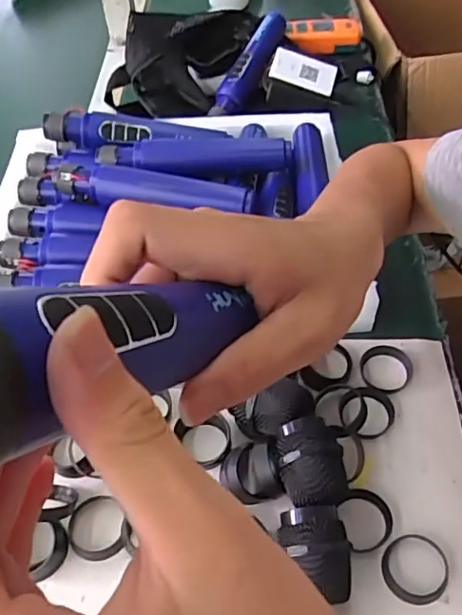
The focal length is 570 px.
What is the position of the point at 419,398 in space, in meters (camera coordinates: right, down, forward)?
(0.159, 0.077, 0.469)

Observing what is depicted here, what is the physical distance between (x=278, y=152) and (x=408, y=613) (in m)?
0.41

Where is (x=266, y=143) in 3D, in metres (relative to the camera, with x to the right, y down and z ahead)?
(0.035, -0.159, 0.553)

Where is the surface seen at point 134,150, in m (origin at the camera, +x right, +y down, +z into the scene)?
(-0.092, -0.151, 0.557)

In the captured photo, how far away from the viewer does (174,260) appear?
204mm

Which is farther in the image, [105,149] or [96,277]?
[105,149]

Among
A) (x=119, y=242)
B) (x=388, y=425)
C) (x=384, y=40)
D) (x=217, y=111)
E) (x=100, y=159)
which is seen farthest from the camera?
(x=384, y=40)

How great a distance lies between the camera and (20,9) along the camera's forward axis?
104.9 cm

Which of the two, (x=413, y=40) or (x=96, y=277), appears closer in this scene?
(x=96, y=277)

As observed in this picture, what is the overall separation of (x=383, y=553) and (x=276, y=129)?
464 millimetres

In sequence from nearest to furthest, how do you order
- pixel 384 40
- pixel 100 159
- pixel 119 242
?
1. pixel 119 242
2. pixel 100 159
3. pixel 384 40

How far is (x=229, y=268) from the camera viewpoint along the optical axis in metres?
0.21

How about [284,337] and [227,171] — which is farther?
[227,171]

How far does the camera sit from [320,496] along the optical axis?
14.88 inches

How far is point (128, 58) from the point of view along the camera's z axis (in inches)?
28.16

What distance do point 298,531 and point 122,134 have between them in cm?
42.4

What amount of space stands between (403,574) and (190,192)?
358mm

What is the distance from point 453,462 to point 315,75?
50.3 centimetres

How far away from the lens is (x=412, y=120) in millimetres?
868

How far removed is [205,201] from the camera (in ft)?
1.73

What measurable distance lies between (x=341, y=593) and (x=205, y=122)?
1.645ft

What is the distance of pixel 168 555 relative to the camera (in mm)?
120

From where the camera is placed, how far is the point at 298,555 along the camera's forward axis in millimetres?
348
